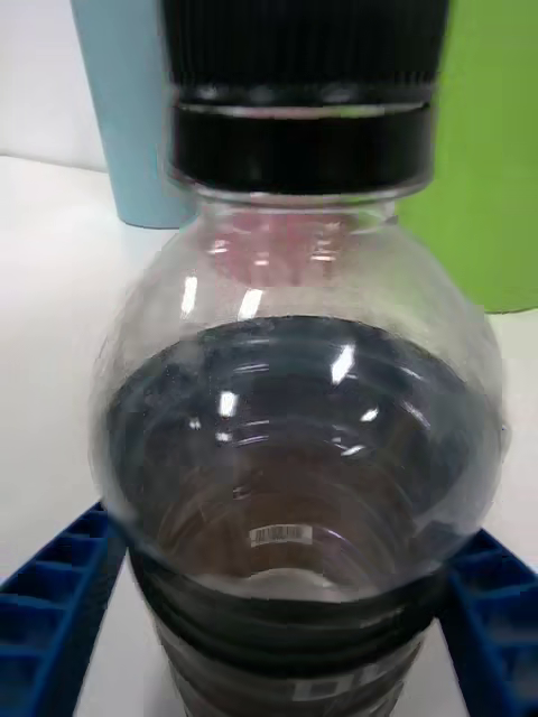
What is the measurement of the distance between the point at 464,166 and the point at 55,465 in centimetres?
31.4

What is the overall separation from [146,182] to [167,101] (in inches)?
3.35

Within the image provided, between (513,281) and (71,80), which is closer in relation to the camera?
(513,281)

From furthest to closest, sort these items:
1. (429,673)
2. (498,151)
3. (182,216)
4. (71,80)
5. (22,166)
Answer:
(22,166) → (71,80) → (182,216) → (498,151) → (429,673)

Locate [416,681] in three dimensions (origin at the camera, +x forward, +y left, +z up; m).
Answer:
(0.146, -0.051, -0.107)

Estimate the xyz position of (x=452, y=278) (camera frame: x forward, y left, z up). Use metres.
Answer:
(0.339, -0.145, 0.065)

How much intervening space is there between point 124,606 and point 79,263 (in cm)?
35.7

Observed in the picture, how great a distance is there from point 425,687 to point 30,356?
29.1 centimetres

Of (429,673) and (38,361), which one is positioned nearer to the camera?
(429,673)

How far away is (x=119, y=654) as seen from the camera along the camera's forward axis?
154 mm

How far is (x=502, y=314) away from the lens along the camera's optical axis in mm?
347

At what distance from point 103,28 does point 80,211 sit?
0.231m

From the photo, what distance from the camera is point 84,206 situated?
597 mm

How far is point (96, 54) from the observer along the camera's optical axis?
422 mm

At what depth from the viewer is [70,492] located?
21.1 centimetres

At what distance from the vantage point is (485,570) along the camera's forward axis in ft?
0.331

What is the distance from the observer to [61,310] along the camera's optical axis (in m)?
0.359

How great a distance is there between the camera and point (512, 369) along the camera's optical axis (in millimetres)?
288

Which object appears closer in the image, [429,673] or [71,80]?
[429,673]

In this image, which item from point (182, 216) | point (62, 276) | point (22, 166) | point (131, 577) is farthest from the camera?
point (22, 166)

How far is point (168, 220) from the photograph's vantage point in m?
0.508

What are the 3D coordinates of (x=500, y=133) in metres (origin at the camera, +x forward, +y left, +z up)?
(0.278, -0.151, 0.146)

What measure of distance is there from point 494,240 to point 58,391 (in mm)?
316
